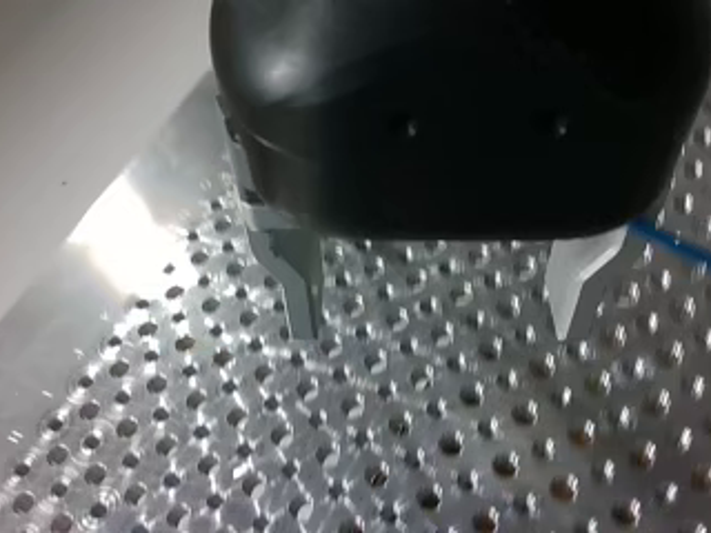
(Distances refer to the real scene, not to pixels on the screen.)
What's the distance between the spot at pixel x=121, y=480 and the spot at pixel x=163, y=458? -> about 1.7 cm
What's the distance between the spot at pixel x=429, y=334 and the spot at pixel x=214, y=349? -> about 8.9 cm
What's the distance between the spot at pixel x=158, y=78 and the spot at pixel x=687, y=176? -> about 152.2 cm
If I'm looking through this camera, how far away is the spot at pixel x=429, y=334? -> about 26.2 cm
I want to know how far the spot at pixel x=385, y=305 is from the camera. -> about 27.4 cm
Depth of the spot at pixel x=163, y=458 from the viewer? -> about 25.5 cm
